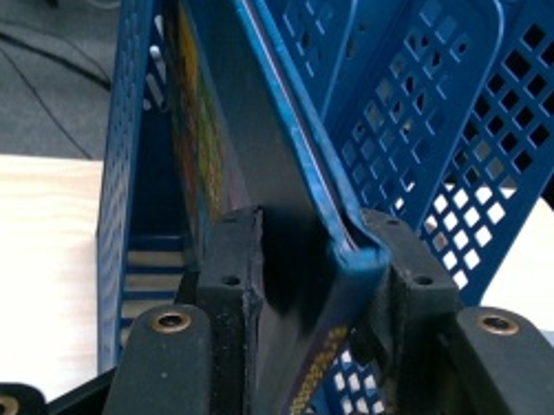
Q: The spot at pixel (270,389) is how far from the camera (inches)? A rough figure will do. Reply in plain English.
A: Looking through the camera, the spot at pixel (270,389) is about 4 in away.
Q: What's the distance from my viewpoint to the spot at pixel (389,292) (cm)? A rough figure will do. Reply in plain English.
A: The z-distance from the camera to the spot at pixel (389,292) is 8 cm.
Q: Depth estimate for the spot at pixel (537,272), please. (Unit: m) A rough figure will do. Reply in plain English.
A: The spot at pixel (537,272) appears at a camera distance of 0.56 m.
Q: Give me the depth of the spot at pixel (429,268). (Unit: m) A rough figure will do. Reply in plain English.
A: The spot at pixel (429,268) lies at roughly 0.08 m from the camera.
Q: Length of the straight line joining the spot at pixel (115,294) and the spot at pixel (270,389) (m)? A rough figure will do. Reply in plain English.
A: The vector from the spot at pixel (115,294) to the spot at pixel (270,389) has a length of 0.15 m.
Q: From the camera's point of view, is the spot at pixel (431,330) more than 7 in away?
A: no
